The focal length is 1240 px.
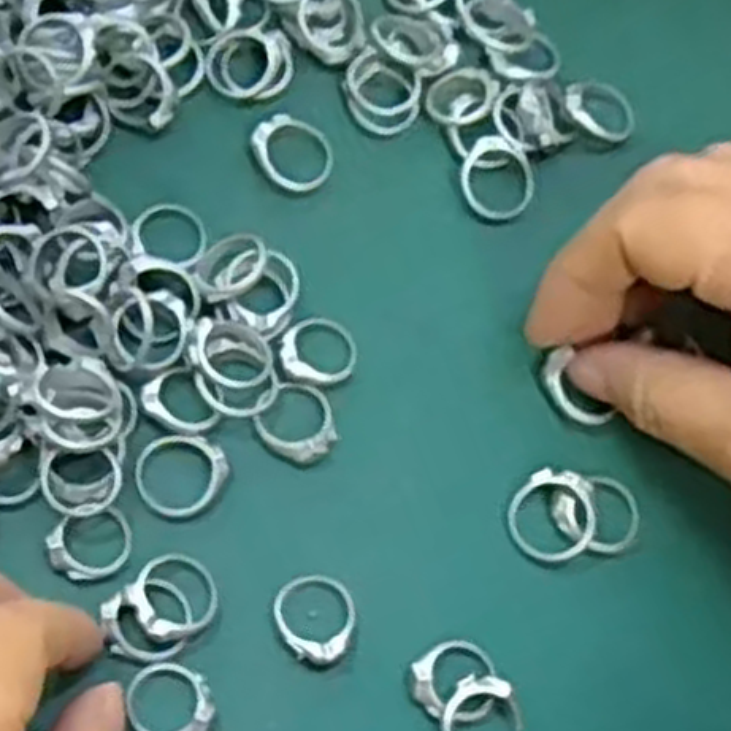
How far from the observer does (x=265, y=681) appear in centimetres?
28.5

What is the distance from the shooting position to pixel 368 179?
350mm

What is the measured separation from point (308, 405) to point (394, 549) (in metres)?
0.042

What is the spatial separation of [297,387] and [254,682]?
7.5 centimetres

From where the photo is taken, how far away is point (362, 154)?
0.351m

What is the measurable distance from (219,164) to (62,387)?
8.4 cm

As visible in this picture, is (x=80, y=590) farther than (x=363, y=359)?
No

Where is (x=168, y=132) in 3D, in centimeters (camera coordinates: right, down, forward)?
(-5.5, -6.4, 34.3)

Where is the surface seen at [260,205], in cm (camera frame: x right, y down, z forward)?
(-2.9, -4.3, 34.0)

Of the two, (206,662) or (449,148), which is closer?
(206,662)

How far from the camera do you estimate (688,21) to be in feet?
1.300

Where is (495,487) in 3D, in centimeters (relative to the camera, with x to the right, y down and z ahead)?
(3.2, 3.1, 31.6)

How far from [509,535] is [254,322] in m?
0.083

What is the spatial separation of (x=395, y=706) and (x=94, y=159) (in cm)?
16.5

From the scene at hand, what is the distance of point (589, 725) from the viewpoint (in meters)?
0.297

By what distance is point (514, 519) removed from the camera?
312 millimetres

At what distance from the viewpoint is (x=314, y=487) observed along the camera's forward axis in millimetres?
308

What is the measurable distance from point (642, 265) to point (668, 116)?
110 millimetres

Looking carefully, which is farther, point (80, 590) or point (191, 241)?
point (191, 241)

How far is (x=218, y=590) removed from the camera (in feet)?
0.960

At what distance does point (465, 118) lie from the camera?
0.357 meters
